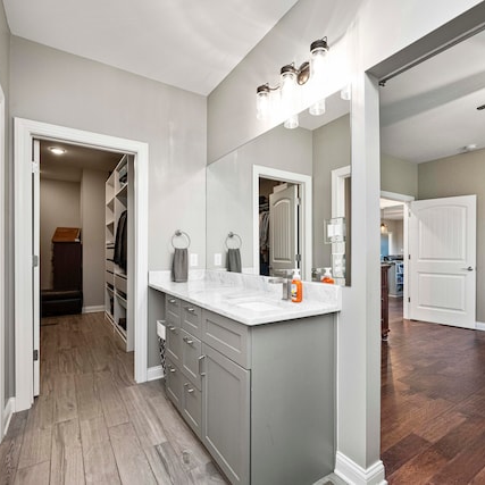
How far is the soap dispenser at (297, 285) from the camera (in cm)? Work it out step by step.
Opposite edges: (297, 268), (297, 302)
Actual size: about 20.0 cm
Size in pixels = 302 - 268 = 34 px
Focal length: about 300 px
Distance = focal length * actual size / size in pixels = 300 * 20.0 / 34 = 176.5 cm
